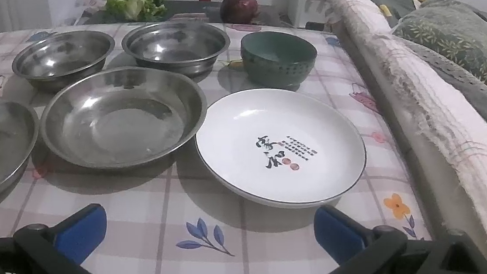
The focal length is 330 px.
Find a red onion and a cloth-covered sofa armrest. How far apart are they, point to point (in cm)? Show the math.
Red onion: pixel (240, 5), depth ≈ 76.2 cm
Cloth-covered sofa armrest: pixel (445, 127), depth ≈ 34.0 cm
Difference in the image plane ≈ 38.0 cm
Depth difference = 76.2 - 34.0 = 42.2 cm
Total distance = sqrt(difference in the image plane^2 + depth difference^2) = sqrt(38.0^2 + 42.2^2) = 56.8 cm
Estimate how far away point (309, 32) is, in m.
0.675
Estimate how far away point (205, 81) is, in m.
0.483
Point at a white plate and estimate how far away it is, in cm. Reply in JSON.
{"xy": [281, 147], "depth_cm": 36.1}
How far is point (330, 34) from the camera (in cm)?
68.4
